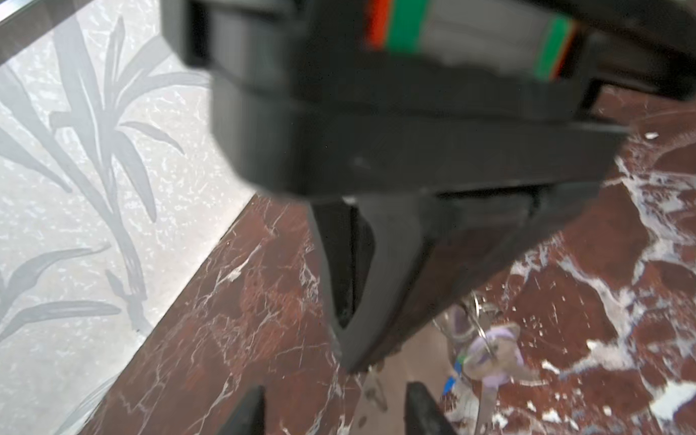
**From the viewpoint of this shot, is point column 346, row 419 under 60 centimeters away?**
Yes

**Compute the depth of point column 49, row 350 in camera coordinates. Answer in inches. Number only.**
18.1

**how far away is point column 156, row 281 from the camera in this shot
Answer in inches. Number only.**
21.7

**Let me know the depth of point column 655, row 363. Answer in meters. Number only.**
0.209

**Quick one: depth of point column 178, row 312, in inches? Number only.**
19.9

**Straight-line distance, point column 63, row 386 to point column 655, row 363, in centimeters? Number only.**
65.6

